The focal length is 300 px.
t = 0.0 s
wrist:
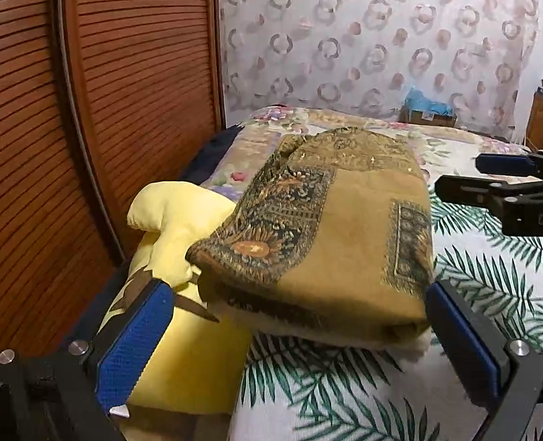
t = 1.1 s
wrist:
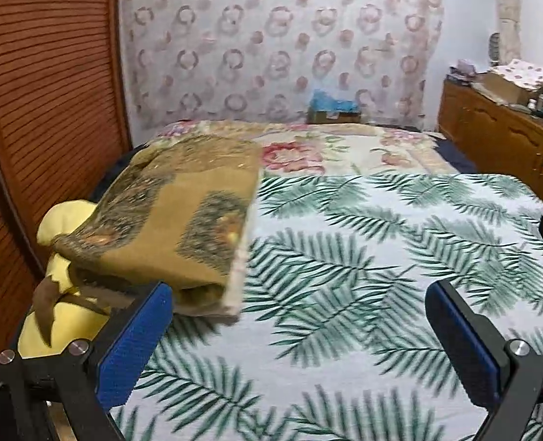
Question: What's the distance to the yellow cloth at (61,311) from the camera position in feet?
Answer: 1.1

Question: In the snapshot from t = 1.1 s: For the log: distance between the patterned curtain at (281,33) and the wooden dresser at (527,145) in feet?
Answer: 5.4

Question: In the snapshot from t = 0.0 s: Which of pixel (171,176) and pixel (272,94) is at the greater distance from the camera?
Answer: pixel (272,94)

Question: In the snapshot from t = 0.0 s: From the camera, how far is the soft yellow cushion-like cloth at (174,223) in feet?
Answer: 1.3

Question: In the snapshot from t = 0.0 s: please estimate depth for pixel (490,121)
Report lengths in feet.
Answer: 5.4

